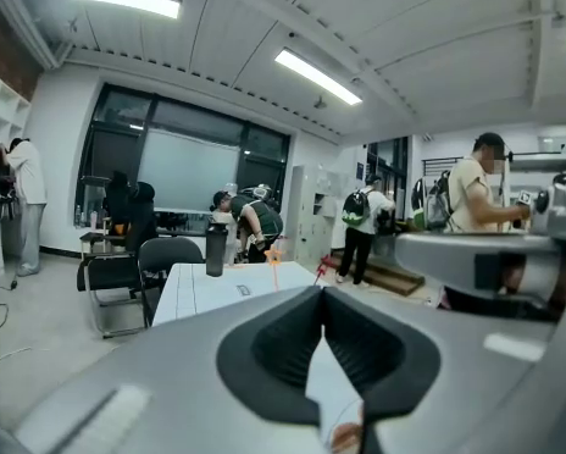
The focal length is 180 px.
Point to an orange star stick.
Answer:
(272, 263)

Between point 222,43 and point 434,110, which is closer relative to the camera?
point 222,43

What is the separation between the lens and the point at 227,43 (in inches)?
60.24

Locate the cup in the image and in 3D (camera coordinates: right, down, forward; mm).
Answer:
(216, 249), at (-263, 92, 738)

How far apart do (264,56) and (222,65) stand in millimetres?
659

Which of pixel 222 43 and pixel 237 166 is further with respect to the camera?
pixel 237 166

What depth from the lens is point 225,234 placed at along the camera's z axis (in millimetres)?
749

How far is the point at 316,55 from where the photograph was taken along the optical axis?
1563 millimetres

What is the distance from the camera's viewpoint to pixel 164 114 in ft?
8.271

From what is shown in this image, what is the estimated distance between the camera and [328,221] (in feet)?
11.448

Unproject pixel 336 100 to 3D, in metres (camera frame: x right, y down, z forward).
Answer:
(0.817, -2.067, 2.480)

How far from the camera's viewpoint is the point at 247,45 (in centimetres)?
155.5

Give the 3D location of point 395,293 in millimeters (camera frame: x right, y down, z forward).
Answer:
(1491, 970, 2207)

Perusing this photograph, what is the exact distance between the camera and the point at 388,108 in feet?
7.594

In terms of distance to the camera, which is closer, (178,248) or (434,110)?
(178,248)

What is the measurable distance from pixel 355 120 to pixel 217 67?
2.604 m

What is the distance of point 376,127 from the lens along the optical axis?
3041 millimetres

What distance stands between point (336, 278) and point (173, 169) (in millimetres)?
3121

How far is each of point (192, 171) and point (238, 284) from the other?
2.888 metres
